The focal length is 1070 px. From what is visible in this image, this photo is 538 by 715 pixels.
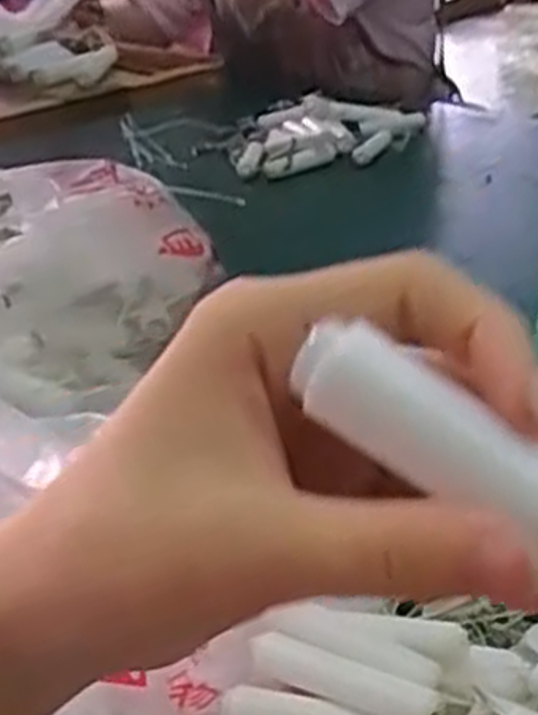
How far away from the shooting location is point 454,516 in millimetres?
183

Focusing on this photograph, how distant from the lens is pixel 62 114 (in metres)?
0.968

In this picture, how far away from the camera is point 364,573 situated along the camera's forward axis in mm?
193

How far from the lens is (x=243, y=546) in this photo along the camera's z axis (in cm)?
19.8

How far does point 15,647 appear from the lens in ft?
0.732

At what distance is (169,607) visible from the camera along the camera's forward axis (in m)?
0.208

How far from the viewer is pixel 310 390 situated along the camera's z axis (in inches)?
7.96
